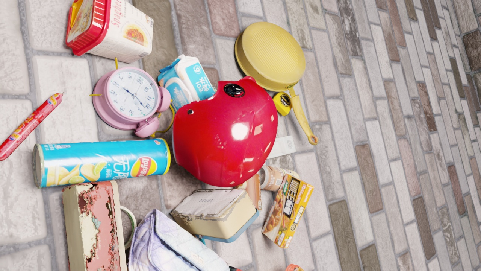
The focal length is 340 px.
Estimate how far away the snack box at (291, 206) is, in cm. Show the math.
Edges: (301, 180), (274, 243)
Physical size parallel to the image plane ~ 15.6 cm
Size in the image = sqrt((301 - 274)**2 + (243 - 180)**2) = 69 px
Distance from the camera = focal length * physical size / size in the image = 340 * 15.6 / 69 = 76.9 cm
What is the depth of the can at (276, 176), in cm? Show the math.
Edges: (259, 170), (299, 178)
Physical size parallel to the image plane ~ 10.0 cm
Size in the image = sqrt((299 - 259)**2 + (178 - 170)**2) = 41 px
Distance from the camera = focal length * physical size / size in the image = 340 * 10.0 / 41 = 82.9 cm
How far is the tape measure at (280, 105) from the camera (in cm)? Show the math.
Edges: (278, 92), (287, 115)
Physical size parallel to the image plane ~ 6.5 cm
Size in the image = sqrt((287 - 278)**2 + (115 - 92)**2) = 25 px
Distance from the camera = focal length * physical size / size in the image = 340 * 6.5 / 25 = 88.4 cm
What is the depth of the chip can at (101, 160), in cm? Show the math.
Edges: (32, 166), (170, 159)
Physical size parallel to the image plane ~ 23.6 cm
Size in the image = sqrt((170 - 32)**2 + (166 - 159)**2) = 138 px
Distance from the camera = focal length * physical size / size in the image = 340 * 23.6 / 138 = 58.1 cm
